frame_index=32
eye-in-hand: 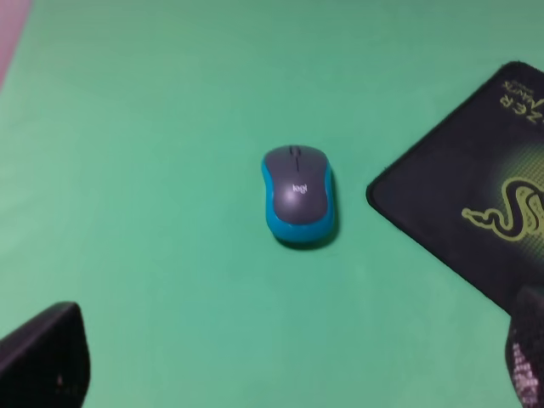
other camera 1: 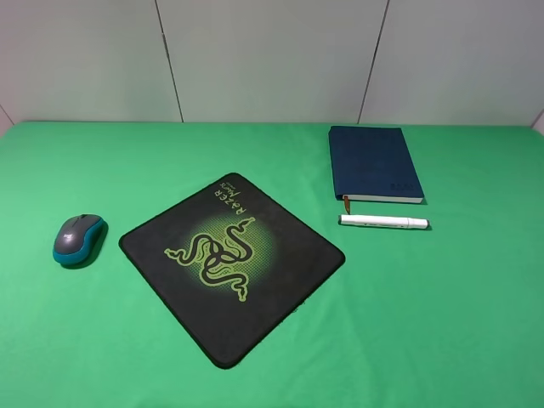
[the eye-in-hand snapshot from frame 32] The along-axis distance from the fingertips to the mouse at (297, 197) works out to 272 mm.
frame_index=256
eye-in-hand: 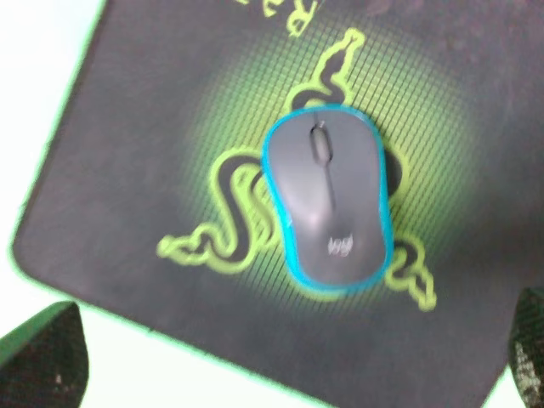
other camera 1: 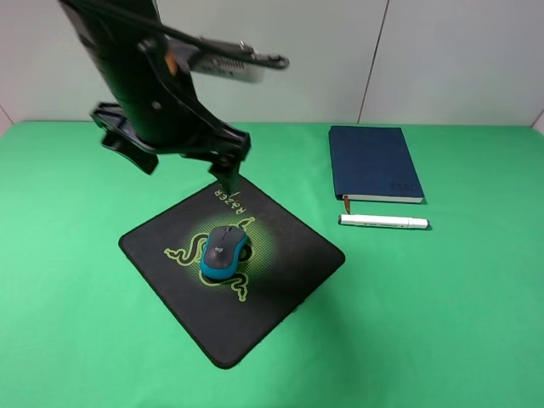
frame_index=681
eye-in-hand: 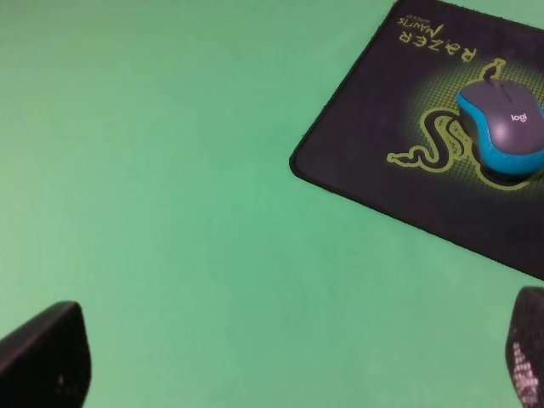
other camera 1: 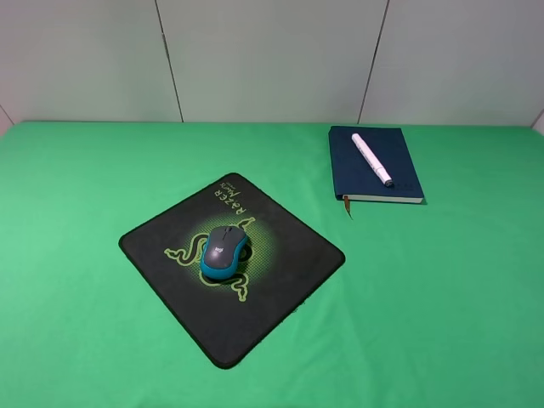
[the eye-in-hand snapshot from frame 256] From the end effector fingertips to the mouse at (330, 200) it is 121 mm.
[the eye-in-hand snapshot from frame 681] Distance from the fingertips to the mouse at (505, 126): 327 mm.
